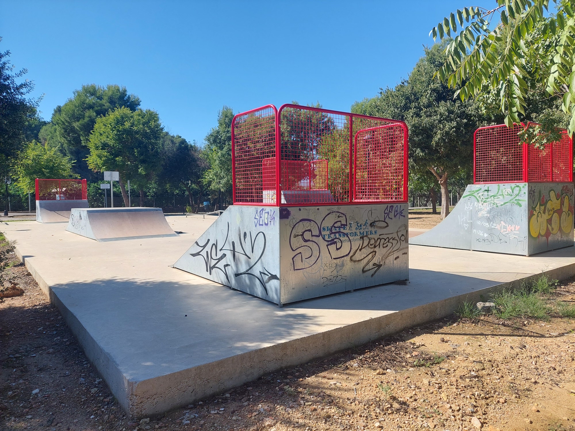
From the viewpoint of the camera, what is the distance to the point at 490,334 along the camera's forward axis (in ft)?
15.1

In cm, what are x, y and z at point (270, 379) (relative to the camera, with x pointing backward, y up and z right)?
(-344, -150, -15)

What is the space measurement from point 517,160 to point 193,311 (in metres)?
8.22

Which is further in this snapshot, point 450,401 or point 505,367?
point 505,367

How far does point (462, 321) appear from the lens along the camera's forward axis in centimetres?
502

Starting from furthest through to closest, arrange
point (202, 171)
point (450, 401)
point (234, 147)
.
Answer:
point (202, 171) → point (234, 147) → point (450, 401)

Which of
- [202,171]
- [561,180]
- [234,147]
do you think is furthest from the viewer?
[202,171]

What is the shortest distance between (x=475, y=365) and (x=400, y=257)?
252 cm

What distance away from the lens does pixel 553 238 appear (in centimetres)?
946

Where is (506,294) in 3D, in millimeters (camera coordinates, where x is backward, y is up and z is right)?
(-5660, -1197, 3300)

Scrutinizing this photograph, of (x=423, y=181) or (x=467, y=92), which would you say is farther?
(x=423, y=181)

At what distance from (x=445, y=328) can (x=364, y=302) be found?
3.43ft

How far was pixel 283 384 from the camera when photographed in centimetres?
336

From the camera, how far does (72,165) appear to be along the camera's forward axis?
4416cm

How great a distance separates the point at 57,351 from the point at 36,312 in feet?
5.88

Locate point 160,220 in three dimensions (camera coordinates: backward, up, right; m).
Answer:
(-14.73, -0.21, -4.96)

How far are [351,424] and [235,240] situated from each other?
3402 mm

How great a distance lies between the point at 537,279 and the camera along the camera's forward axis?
666 centimetres

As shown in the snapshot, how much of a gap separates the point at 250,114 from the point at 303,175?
1.16m

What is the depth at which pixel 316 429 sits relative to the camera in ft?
8.86

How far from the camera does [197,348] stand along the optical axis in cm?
346

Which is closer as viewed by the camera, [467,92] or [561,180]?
[467,92]

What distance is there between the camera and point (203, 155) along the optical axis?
4103 centimetres
